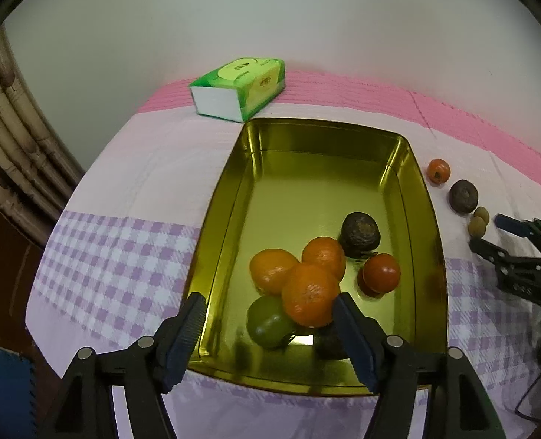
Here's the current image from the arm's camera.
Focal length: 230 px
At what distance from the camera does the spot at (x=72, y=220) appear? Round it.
0.24 m
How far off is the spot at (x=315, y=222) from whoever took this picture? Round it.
0.21 m
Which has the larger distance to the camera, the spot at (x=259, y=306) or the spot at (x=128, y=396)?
the spot at (x=259, y=306)
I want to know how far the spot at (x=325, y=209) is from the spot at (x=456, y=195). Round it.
0.16 m
